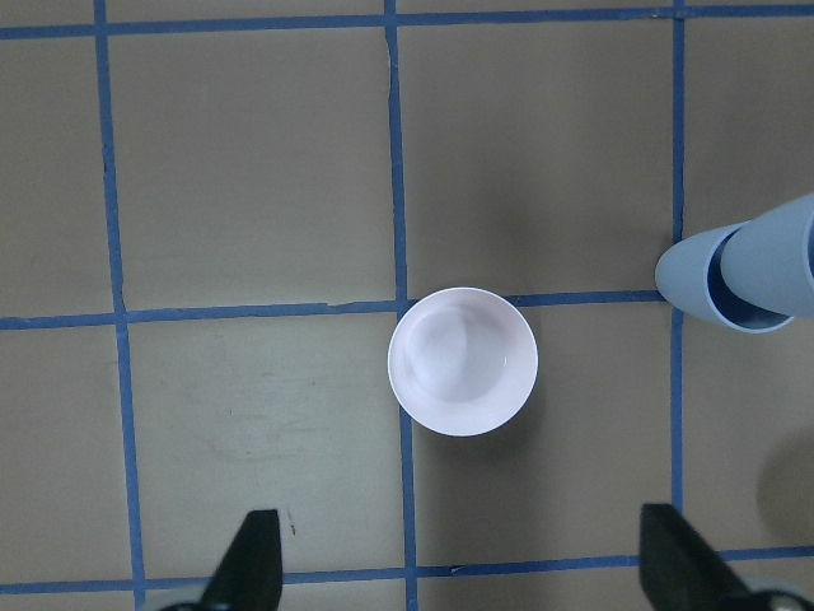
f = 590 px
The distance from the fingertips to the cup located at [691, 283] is 34.0 cm.
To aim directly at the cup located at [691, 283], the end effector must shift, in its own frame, up.
